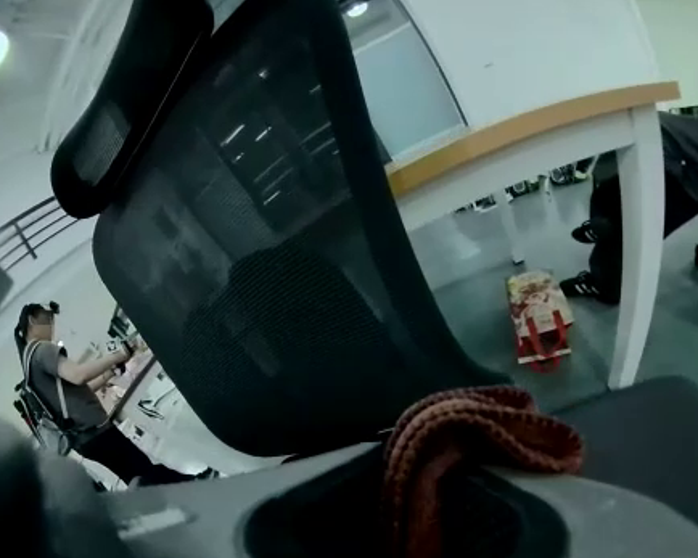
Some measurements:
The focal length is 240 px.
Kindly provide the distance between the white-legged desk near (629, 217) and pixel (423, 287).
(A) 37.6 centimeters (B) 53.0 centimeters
(A) 37.6 centimeters
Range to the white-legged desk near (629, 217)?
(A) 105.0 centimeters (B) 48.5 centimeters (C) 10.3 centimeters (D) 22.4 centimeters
(D) 22.4 centimeters
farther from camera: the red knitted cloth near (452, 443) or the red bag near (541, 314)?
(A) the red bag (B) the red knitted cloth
(A) the red bag
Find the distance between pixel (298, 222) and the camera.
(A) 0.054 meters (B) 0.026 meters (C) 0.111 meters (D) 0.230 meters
(D) 0.230 meters
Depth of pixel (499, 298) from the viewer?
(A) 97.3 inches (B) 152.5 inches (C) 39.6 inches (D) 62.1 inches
(C) 39.6 inches
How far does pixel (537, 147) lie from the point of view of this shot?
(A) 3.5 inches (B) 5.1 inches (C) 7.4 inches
(C) 7.4 inches
